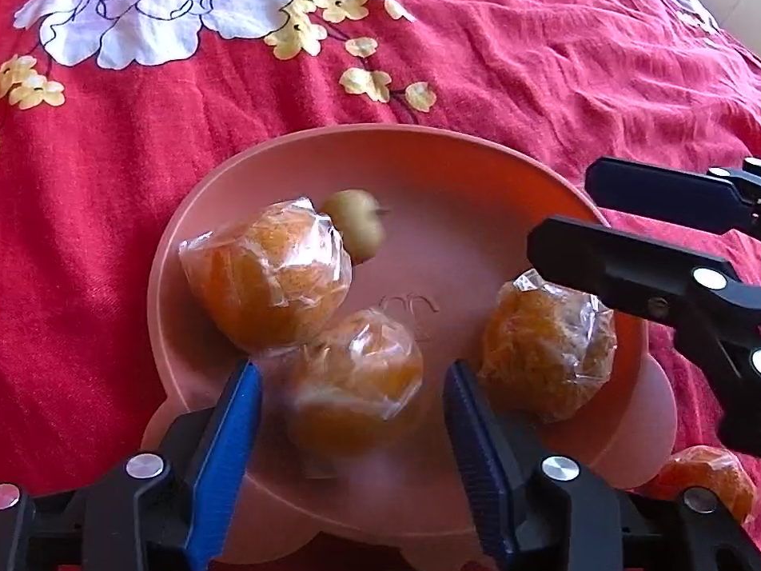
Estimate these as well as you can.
Before I do anything, I need to know how wide the orange located at (356, 381) is. Use centimeters.
approximately 3.1 cm
Let me know the depth of the pink bowl located at (463, 197). Use centimeters.
approximately 17.8 cm
Find the depth of the orange located at (356, 381). Use centimeters.
approximately 10.8 cm
